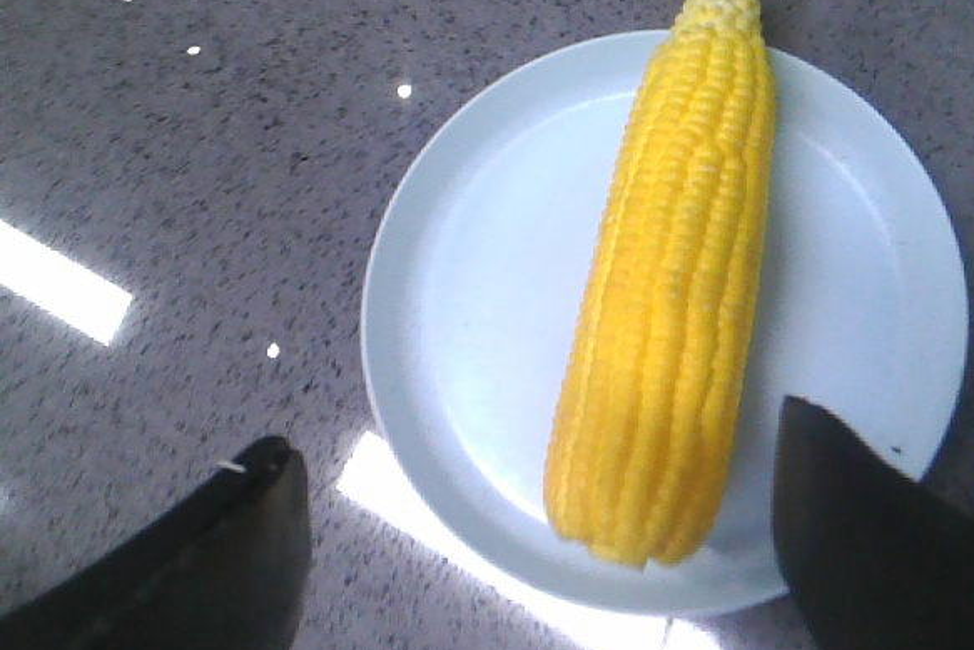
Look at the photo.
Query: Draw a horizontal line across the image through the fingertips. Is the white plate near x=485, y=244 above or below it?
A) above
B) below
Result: A)
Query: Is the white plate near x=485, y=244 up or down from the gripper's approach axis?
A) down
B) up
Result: A)
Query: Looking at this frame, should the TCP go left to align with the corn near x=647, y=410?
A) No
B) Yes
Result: A)
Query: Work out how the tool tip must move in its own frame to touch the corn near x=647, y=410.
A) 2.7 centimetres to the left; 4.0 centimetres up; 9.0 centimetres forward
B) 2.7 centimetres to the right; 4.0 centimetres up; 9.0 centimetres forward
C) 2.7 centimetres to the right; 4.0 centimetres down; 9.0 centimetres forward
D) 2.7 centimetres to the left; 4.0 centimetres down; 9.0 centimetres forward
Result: C)
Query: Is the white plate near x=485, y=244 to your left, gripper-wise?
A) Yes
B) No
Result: A)
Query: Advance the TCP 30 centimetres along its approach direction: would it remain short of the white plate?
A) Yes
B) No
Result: B)
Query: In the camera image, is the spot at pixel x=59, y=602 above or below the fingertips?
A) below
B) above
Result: A)
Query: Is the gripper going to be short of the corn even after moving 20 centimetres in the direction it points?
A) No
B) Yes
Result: A)
